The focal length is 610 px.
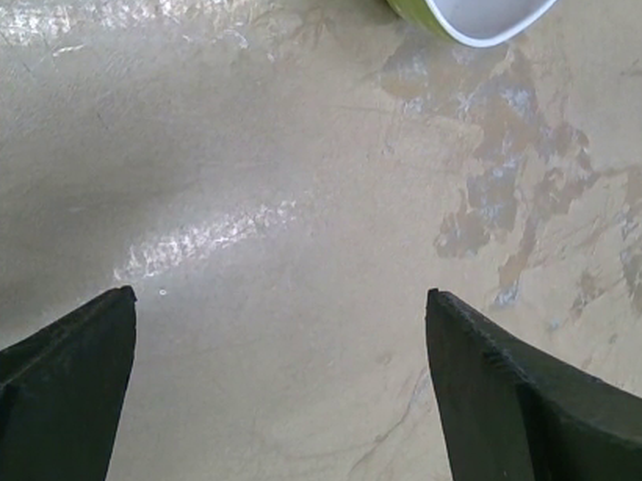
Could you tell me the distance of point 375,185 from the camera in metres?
0.26

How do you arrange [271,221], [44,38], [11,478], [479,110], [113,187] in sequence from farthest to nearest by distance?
[479,110]
[271,221]
[113,187]
[44,38]
[11,478]

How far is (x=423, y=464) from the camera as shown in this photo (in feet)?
1.02

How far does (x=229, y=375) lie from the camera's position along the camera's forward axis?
23.9 cm

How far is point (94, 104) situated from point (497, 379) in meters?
0.15

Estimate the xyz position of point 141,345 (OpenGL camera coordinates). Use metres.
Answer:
(-0.063, -0.037, -0.216)

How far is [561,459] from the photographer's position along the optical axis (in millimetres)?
72

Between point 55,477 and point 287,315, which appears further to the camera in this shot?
point 287,315

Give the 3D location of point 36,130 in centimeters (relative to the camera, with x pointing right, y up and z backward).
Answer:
(-8.8, 3.4, -18.4)

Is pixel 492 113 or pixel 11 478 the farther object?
pixel 492 113

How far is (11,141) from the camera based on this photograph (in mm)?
181

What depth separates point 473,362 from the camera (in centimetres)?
10.7

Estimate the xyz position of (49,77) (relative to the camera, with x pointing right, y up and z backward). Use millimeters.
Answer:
(-84, 50, -183)

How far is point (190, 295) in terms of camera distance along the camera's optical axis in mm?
223

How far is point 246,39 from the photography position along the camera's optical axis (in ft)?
0.71

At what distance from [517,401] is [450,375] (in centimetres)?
3.9

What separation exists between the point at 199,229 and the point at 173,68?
0.189ft

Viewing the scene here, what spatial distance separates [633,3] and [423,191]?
0.19 meters

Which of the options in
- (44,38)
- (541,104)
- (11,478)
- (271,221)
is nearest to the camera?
(11,478)

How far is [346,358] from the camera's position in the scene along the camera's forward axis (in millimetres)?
270

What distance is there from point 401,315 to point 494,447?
188 mm

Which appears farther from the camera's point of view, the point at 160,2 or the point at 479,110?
the point at 479,110
